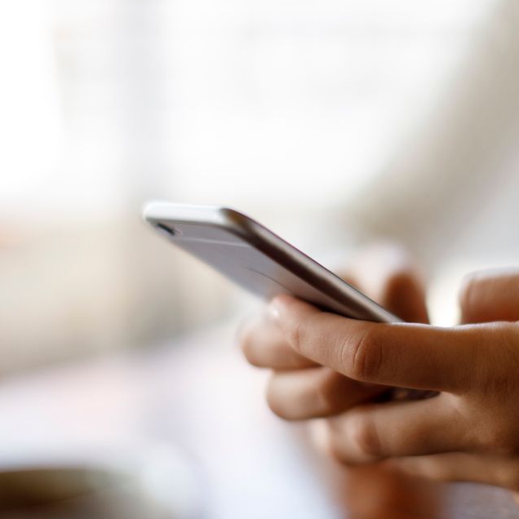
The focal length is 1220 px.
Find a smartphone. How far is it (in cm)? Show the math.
Position in the image: (263, 262)
Endpoints: (149, 203), (435, 393)
Apparent size = sqrt((435 - 149)^2 + (393 - 203)^2) = 343 px
Actual size ≈ 11.5 cm
Depth = focal length * actual size / apparent size = 1220 * 11.5 / 343 = 40.9 cm
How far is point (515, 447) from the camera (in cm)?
40.3
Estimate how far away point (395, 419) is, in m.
0.430
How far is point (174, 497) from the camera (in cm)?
31.1
